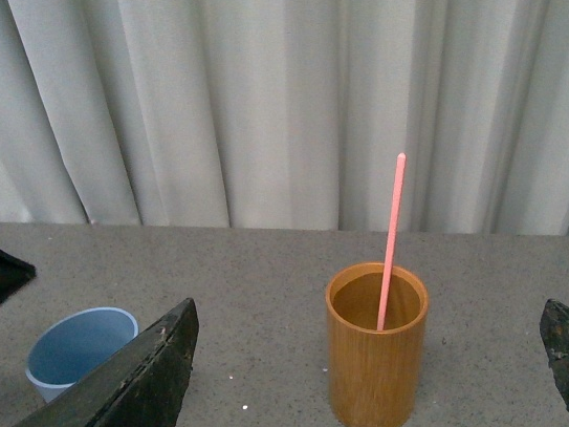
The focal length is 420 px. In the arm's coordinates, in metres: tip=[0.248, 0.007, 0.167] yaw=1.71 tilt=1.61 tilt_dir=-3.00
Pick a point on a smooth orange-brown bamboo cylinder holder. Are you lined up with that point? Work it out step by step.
Smooth orange-brown bamboo cylinder holder: at (374, 365)
Spot straight below the gripper: below the image
Offset right in the image ≈ 0.022 m
Offset up in the image ≈ 0.146 m
Image right, in the arm's axes = (cos(yaw), sin(yaw)) = (cos(1.71), sin(1.71)) = (-0.139, 0.990)
Image up, in the arm's axes = (-sin(yaw), cos(yaw)) = (-0.990, -0.139)
Move = offset right × image right + offset up × image up = 0.022 × (-0.139, 0.990) + 0.146 × (-0.990, -0.139) = (-0.148, 0.001) m
Target = tip + move = (0.248, 0.007) + (-0.148, 0.001) = (0.100, 0.008) m
Distance to move = √((-0.148)² + 0.001²) = 0.148 m
Lined up (within 0.02 m)? 0.148 ≥ 0.02, so no
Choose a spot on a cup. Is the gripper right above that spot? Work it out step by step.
Cup: at (77, 344)
Spot straight below the gripper: below the image
Offset right in the image ≈ -0.224 m
Offset up in the image ≈ 0.178 m
Image right, in the arm's axes = (cos(yaw), sin(yaw)) = (cos(1.71), sin(1.71)) = (-0.139, 0.990)
Image up, in the arm's axes = (-sin(yaw), cos(yaw)) = (-0.990, -0.139)
Move = offset right × image right + offset up × image up = -0.224 × (-0.139, 0.990) + 0.178 × (-0.990, -0.139) = (-0.145, -0.247) m
Target = tip + move = (0.248, 0.007) + (-0.145, -0.247) = (0.103, -0.240) m
Distance to move = √((-0.145)² + (-0.247)²) = 0.286 m
Lined up (within 0.02 m)? 0.286 ≥ 0.02, so no
